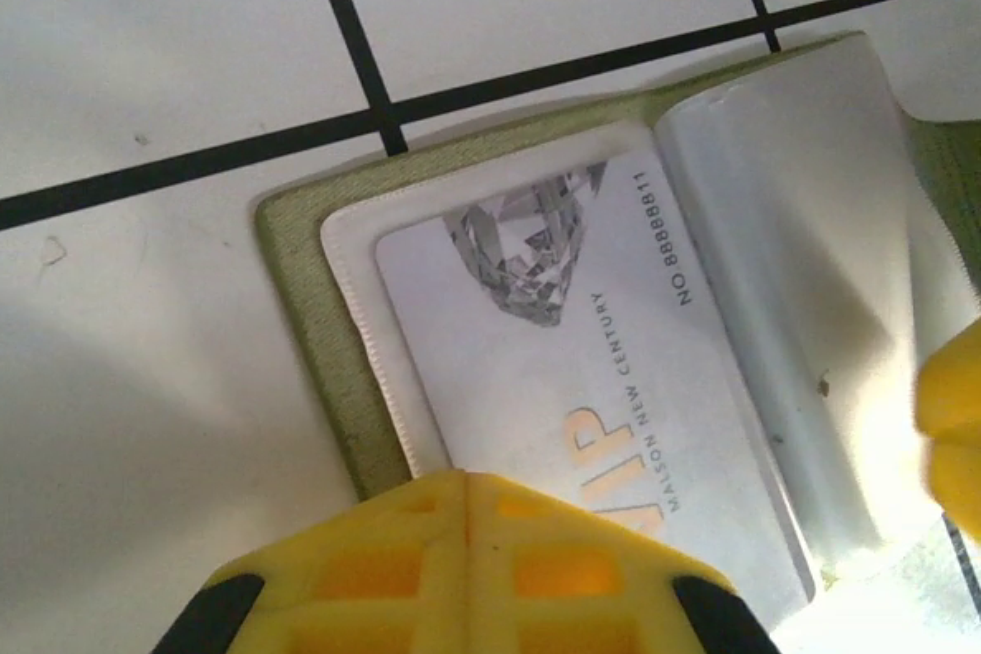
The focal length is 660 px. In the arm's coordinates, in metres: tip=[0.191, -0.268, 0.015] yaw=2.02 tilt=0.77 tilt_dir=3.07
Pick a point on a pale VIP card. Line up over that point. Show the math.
Pale VIP card: pixel (585, 349)
Where the gripper would land: (437, 499)
Gap right in the image ≈ 0.022 m
Gap up in the image ≈ 0.024 m
Image right, in the arm's axes = (cos(yaw), sin(yaw)) = (cos(2.02), sin(2.02)) = (-0.434, 0.901)
Image up, in the arm's axes = (-sin(yaw), cos(yaw)) = (-0.901, -0.434)
Move = gap right · image right + gap up · image up = 0.022 · (-0.434, 0.901) + 0.024 · (-0.901, -0.434) = (-0.031, 0.009) m
Goal = tip + move = (0.191, -0.268) + (-0.031, 0.009) = (0.160, -0.259) m
Distance to move = √((-0.031)² + 0.009²) = 0.032 m
Already lined up (within 0.02 m)? 0.032 ≥ 0.02, so no
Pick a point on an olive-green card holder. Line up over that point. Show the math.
Olive-green card holder: pixel (317, 365)
Where the gripper would land: (437, 499)
Gap right in the image ≈ -0.019 m
Gap up in the image ≈ 0.020 m
Image right, in the arm's axes = (cos(yaw), sin(yaw)) = (cos(2.02), sin(2.02)) = (-0.434, 0.901)
Image up, in the arm's axes = (-sin(yaw), cos(yaw)) = (-0.901, -0.434)
Move = gap right · image right + gap up · image up = -0.019 · (-0.434, 0.901) + 0.020 · (-0.901, -0.434) = (-0.010, -0.026) m
Goal = tip + move = (0.191, -0.268) + (-0.010, -0.026) = (0.181, -0.294) m
Distance to move = √((-0.010)² + (-0.026)²) = 0.028 m
Already lined up (within 0.02 m)? 0.028 ≥ 0.02, so no
